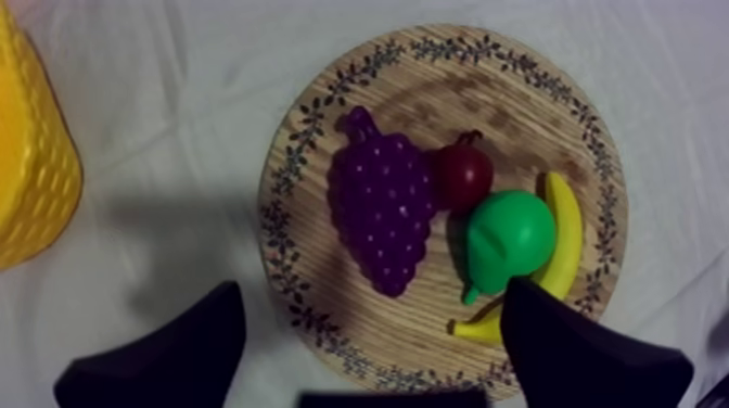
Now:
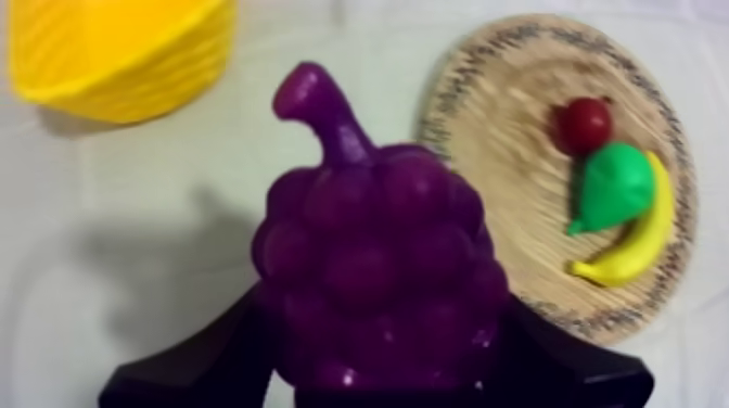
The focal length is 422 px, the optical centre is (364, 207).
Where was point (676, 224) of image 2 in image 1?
[597, 248]
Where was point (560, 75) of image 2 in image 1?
[429, 101]
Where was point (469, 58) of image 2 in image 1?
[305, 116]
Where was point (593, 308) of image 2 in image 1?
[487, 365]
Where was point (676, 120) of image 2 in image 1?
[594, 118]
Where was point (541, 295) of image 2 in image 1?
[418, 365]
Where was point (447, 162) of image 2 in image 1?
[291, 248]
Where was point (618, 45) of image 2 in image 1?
[509, 39]
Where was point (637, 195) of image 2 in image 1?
[518, 254]
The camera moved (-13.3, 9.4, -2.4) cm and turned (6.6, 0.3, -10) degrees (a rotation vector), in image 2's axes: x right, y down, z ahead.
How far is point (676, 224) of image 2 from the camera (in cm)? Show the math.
Match in image 1: (597, 248)
Lens distortion: too large to triangulate
Depth ~ 35.5 cm
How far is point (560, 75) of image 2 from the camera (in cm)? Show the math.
Match in image 1: (429, 101)
Lens distortion: too large to triangulate
Depth ~ 37.1 cm
